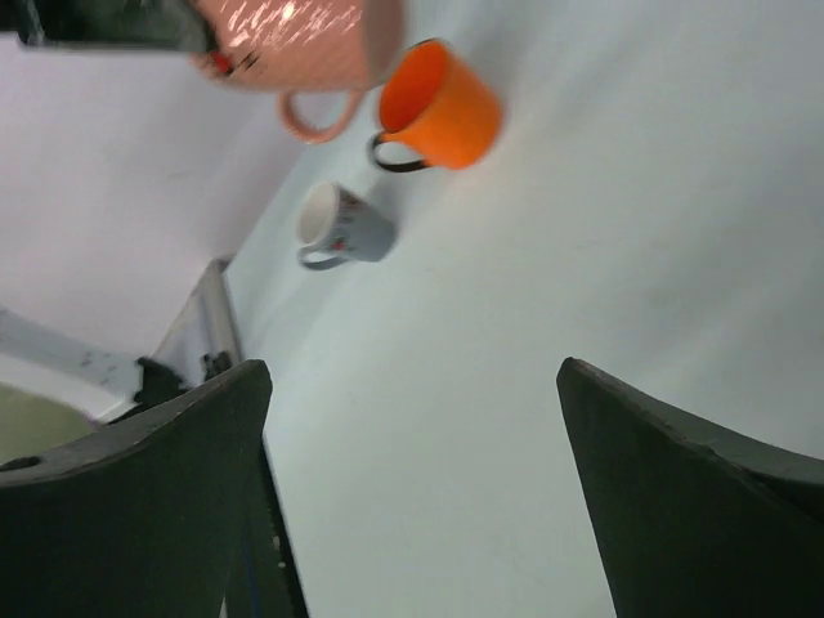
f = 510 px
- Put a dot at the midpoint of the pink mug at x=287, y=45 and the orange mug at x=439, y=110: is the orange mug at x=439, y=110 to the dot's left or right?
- right
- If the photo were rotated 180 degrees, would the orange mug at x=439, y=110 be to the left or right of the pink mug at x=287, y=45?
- left
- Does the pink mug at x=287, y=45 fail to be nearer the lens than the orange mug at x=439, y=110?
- no
